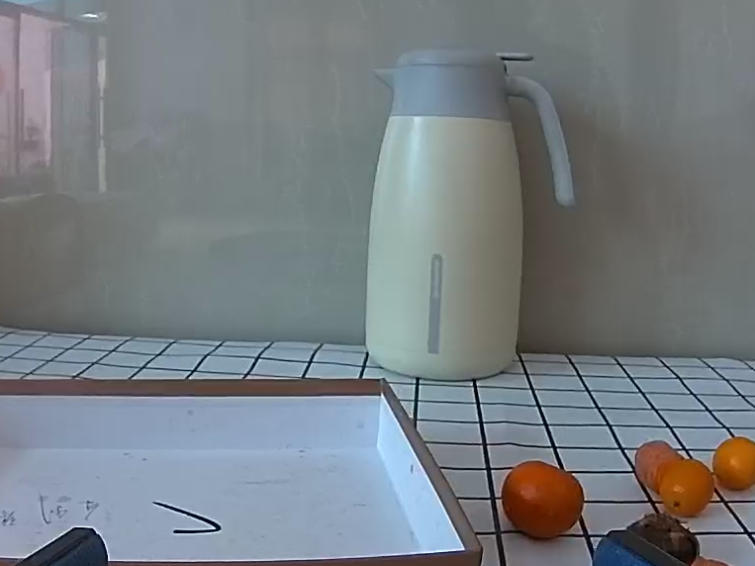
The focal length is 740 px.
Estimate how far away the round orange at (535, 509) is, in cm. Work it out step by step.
Physical span ≈ 3.7 cm
Edges: (524, 533), (557, 467)
Apparent span = √((557 − 524)² + (533 − 467)²) = 74 px
Depth = focal length × physical span / apparent span = 740 × 3.7 / 74 = 37.0 cm
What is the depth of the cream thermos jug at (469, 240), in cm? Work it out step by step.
Physical span ≈ 27.2 cm
Edges: (463, 378), (478, 52)
Apparent span = √((478 − 463)² + (378 − 52)²) = 326 px
Depth = focal length × physical span / apparent span = 740 × 27.2 / 326 = 61.7 cm
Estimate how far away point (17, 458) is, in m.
0.429
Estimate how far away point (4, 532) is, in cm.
34.5
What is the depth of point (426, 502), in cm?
34.5
